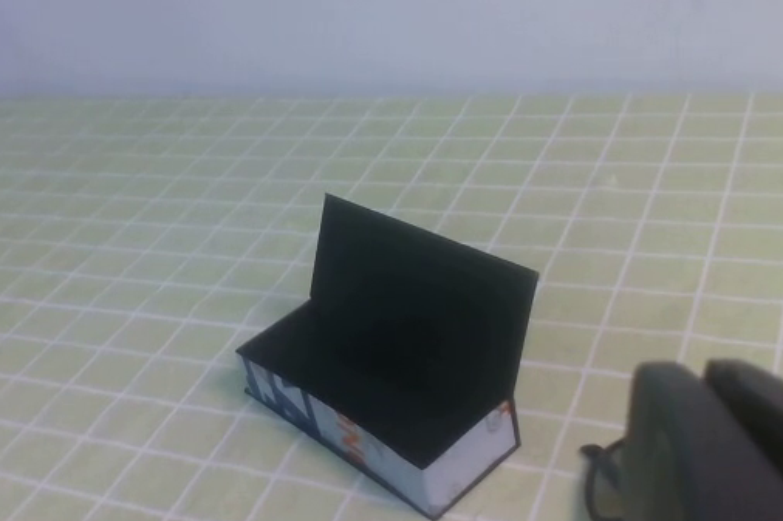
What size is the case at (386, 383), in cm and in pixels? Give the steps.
True span ≈ 13.8 cm
Edges: (344, 457), (464, 246)
Span in the image = √((464 - 344)² + (457 - 246)²) = 243 px
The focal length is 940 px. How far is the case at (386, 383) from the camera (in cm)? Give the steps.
Distance from the camera = focal length × true span / span in the image = 940 × 13.8 / 243 = 53.4 cm
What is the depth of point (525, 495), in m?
0.49
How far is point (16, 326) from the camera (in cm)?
77.2
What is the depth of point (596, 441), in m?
0.51
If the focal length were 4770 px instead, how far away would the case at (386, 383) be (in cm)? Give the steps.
Distance from the camera = focal length × true span / span in the image = 4770 × 13.8 / 243 = 270.9 cm
